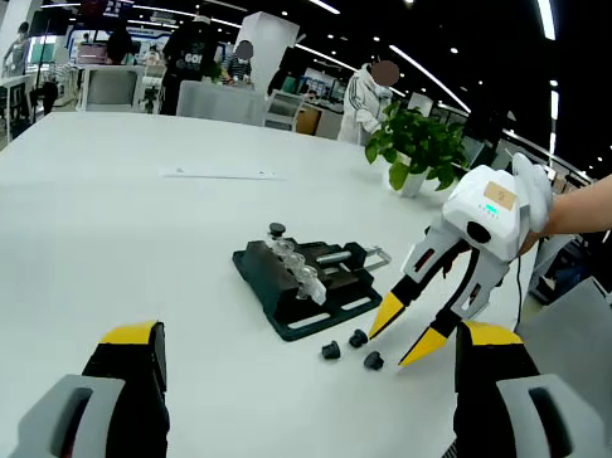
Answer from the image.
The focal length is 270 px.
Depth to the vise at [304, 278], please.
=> ~26.3 cm
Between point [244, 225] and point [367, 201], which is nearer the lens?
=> point [244, 225]
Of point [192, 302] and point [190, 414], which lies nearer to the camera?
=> point [190, 414]
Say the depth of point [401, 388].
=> ~22.2 cm
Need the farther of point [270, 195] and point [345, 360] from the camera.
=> point [270, 195]
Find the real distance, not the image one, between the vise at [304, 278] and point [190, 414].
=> ~16.8 cm
